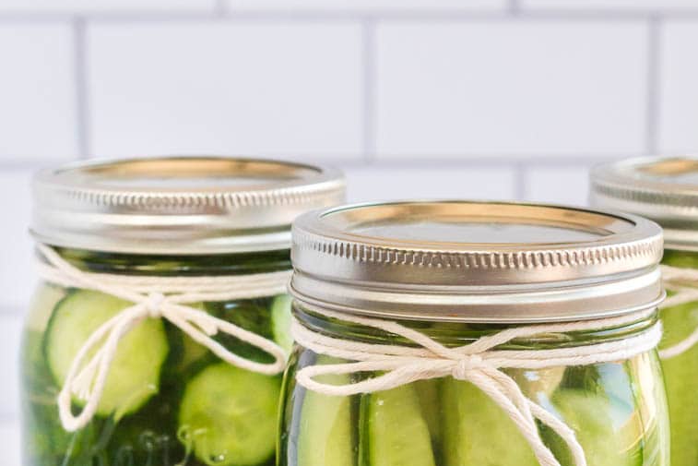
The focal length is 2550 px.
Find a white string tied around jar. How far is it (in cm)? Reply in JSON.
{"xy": [471, 369], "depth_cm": 59.6}
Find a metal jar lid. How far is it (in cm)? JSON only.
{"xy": [477, 261], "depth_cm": 59.0}
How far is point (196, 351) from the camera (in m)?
0.69
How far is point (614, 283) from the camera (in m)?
0.61
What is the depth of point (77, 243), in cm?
68.4
